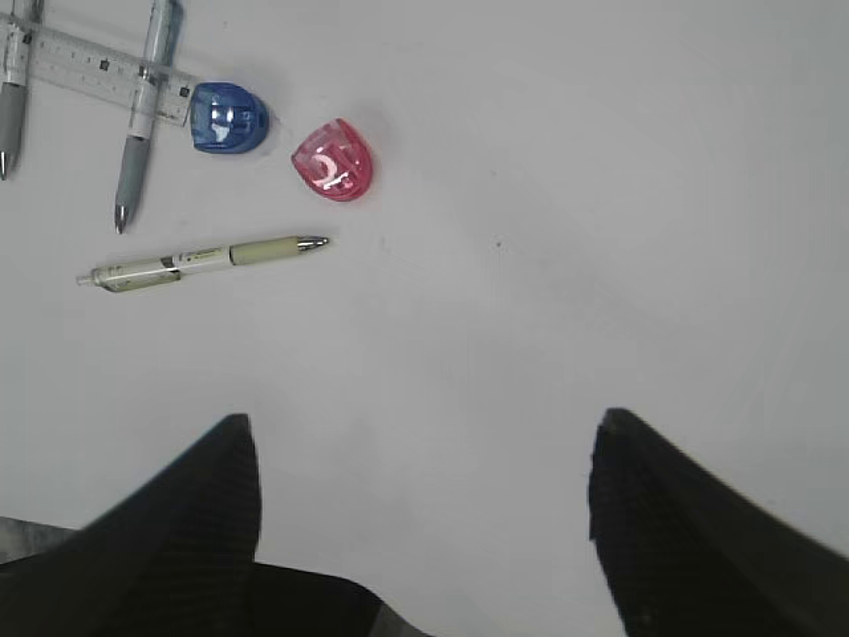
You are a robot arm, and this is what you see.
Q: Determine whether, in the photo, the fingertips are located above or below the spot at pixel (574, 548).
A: The fingertips appear above the spot at pixel (574, 548) in the photo.
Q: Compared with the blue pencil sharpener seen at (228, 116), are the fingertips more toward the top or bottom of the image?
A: The fingertips are nearer the bottom of the image than the blue pencil sharpener seen at (228, 116).
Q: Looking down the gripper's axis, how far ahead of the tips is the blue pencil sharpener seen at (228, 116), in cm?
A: About 26.4 cm, forward only.
